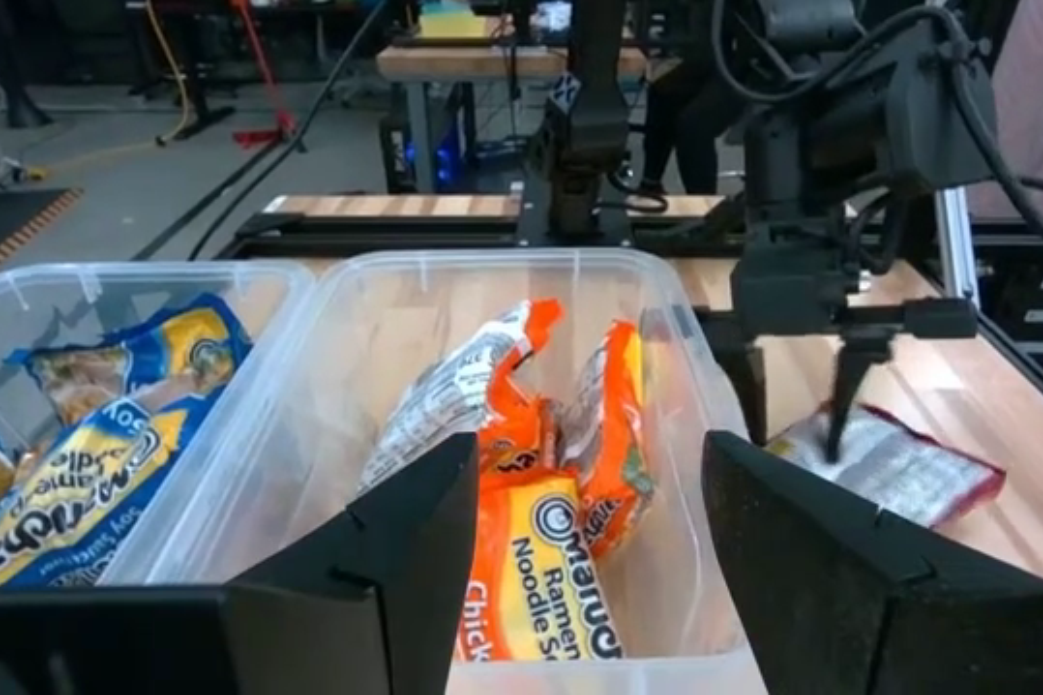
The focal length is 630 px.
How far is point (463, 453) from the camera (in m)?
0.096
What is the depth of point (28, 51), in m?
4.321
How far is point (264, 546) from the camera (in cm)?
23.4
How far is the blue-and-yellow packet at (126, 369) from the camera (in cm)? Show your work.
Physical size ~ 12.0 cm
Edge pixels: (48, 394), (245, 332)
Size in pixels = sqrt((245 - 48)**2 + (394 - 332)**2) = 207 px
Depth = focal length * physical size / size in pixels = 630 * 12.0 / 207 = 36.5 cm
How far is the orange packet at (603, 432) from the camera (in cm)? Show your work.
Physical size ~ 10.6 cm
Edge pixels: (596, 351), (614, 549)
Size in pixels = sqrt((614 - 596)**2 + (549 - 351)**2) = 199 px
Depth = focal length * physical size / size in pixels = 630 * 10.6 / 199 = 33.6 cm
